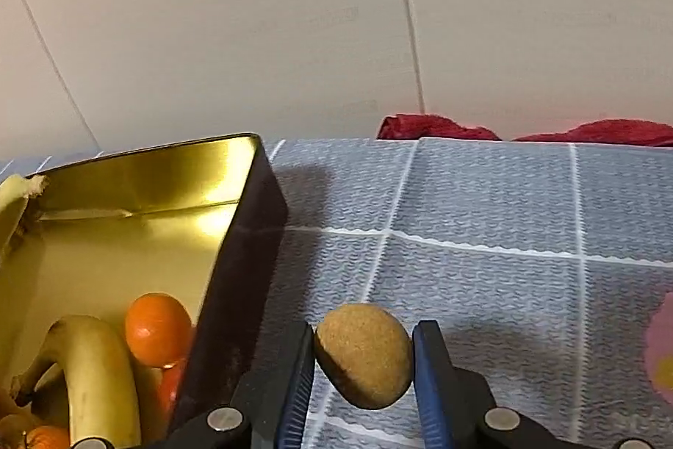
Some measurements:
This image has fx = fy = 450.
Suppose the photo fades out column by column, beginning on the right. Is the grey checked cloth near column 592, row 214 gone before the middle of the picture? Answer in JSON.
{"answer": "yes"}
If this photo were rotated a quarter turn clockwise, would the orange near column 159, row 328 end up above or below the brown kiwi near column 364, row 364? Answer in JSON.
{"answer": "above"}
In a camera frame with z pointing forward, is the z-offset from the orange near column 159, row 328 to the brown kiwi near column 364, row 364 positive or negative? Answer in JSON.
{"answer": "negative"}
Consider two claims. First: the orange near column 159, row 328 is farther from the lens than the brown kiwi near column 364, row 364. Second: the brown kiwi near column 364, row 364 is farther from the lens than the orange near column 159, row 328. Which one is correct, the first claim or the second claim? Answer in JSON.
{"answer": "the first claim"}
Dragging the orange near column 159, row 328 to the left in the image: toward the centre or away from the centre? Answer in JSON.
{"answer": "away from the centre"}
